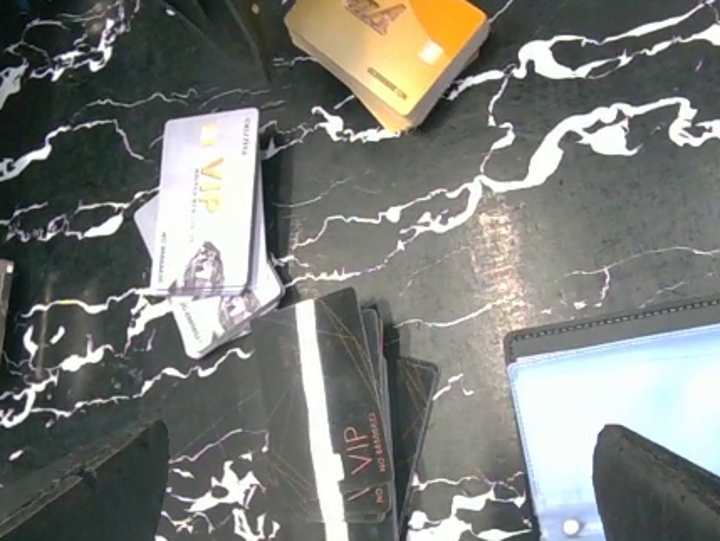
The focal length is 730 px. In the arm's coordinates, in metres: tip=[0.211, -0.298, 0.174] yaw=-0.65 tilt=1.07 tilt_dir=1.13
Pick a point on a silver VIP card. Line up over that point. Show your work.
Silver VIP card: at (200, 251)
Going straight down, the gripper lands at: (521, 454)
Offset right in the picture ≈ -0.145 m
Offset up in the picture ≈ 0.096 m
Picture right, in the arm's axes = (cos(yaw), sin(yaw)) = (cos(-0.65), sin(-0.65)) = (0.796, -0.605)
Picture up, in the arm's axes = (-sin(yaw), cos(yaw)) = (0.605, 0.796)
Move = offset right × picture right + offset up × picture up = -0.145 × (0.796, -0.605) + 0.096 × (0.605, 0.796) = (-0.057, 0.164) m
New position = tip + move = (0.211, -0.298) + (-0.057, 0.164) = (0.154, -0.134) m
Distance to move = √((-0.057)² + 0.164²) = 0.174 m
Lined up to begin with (within 0.02 m)? 0.174 ≥ 0.02, so no
